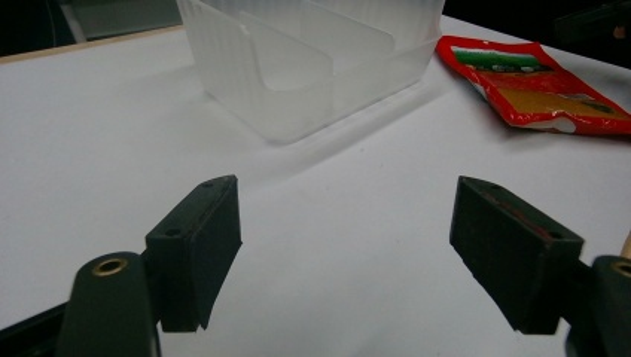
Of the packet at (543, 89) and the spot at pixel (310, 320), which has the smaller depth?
The spot at pixel (310, 320) is the nearer one.
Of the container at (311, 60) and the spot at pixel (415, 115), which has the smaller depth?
The container at (311, 60) is the nearer one.
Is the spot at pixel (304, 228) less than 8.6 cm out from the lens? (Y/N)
N
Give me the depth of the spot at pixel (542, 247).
About 6.5 cm from the camera.
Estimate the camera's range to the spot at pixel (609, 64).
Estimated at 43.9 cm.
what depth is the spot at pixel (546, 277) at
6.6 cm.
